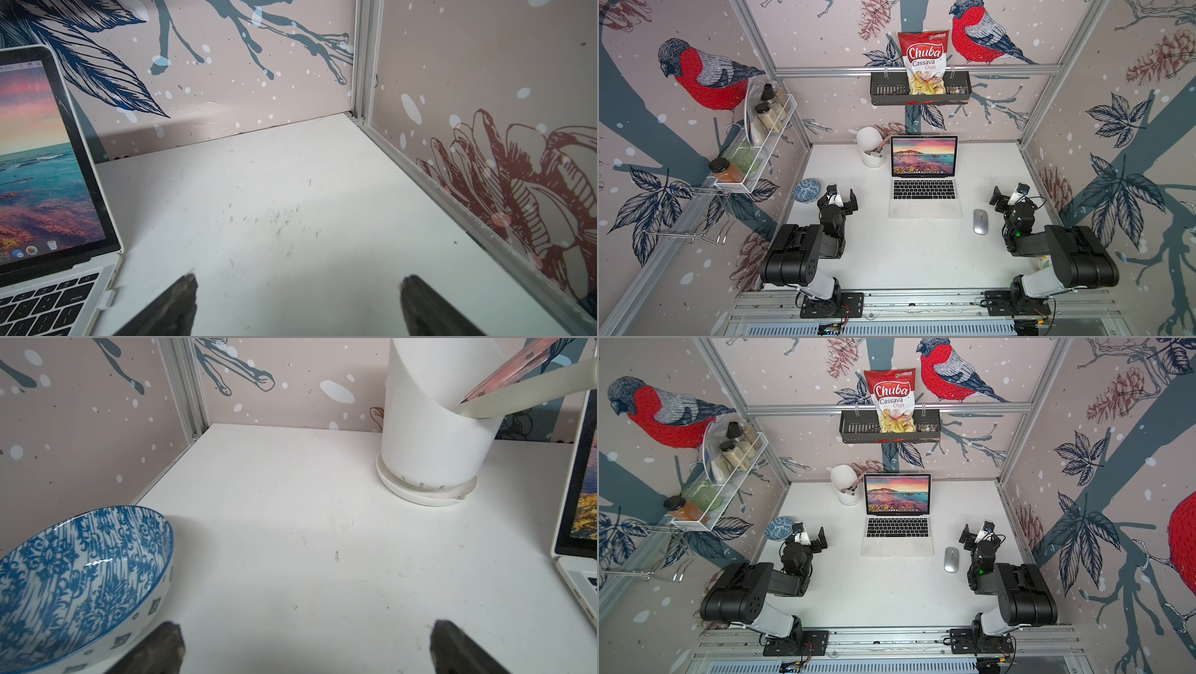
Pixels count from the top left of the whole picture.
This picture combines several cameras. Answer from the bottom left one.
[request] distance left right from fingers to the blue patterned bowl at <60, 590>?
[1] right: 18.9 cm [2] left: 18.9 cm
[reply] [2]
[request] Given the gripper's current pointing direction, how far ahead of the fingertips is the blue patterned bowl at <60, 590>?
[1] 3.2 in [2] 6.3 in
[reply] [1]
